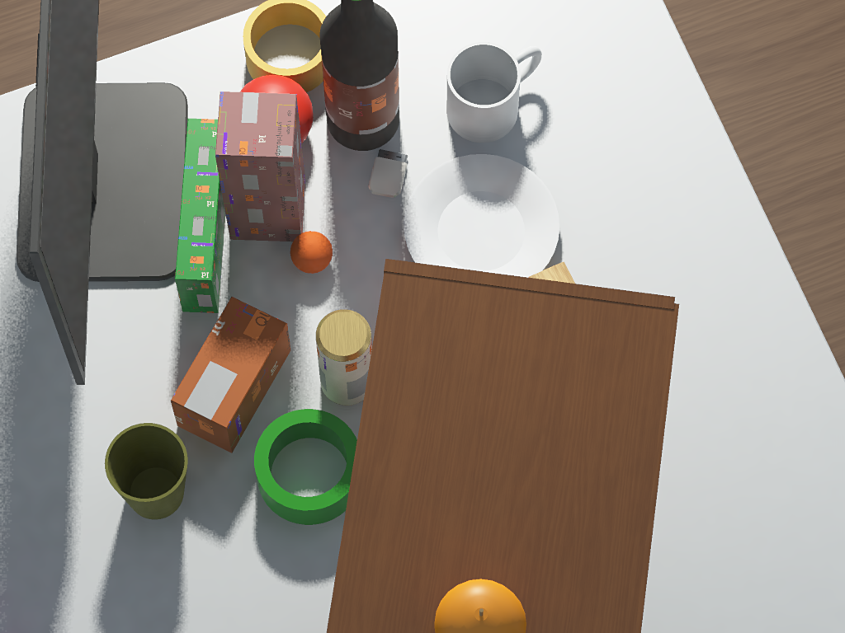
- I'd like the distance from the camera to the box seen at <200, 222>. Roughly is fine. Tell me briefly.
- Maybe 2.6 m.
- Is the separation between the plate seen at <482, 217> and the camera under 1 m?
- No.
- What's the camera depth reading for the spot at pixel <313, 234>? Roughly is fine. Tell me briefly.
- Maybe 2.7 m.
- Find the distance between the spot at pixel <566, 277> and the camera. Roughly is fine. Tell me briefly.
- Approximately 2.6 m.
